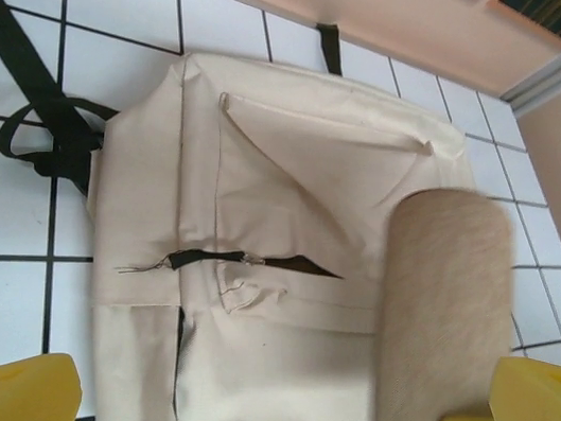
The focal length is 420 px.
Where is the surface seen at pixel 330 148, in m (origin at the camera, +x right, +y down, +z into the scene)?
(0.042, -0.051, 0.355)

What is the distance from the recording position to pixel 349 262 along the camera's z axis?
13.03 inches

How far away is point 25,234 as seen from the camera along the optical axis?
0.878ft

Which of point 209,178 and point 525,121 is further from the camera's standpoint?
point 525,121

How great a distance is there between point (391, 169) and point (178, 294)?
0.22m

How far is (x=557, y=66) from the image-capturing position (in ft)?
2.31

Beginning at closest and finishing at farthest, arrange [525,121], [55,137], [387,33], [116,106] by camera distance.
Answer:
[55,137] → [116,106] → [387,33] → [525,121]

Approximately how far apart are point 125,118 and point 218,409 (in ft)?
0.68

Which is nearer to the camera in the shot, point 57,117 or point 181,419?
point 181,419

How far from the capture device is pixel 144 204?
0.28m

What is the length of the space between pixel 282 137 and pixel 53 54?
0.19 m

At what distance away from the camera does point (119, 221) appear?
275 millimetres

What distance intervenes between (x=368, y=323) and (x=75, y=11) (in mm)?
352

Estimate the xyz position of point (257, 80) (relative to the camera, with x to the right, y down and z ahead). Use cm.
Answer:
(-1.9, -10.8, 35.0)

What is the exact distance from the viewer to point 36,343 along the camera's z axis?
24.7 cm

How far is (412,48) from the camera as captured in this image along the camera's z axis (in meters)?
0.62

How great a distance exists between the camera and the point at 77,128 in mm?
302

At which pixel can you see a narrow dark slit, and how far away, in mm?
(272, 264), 297 mm
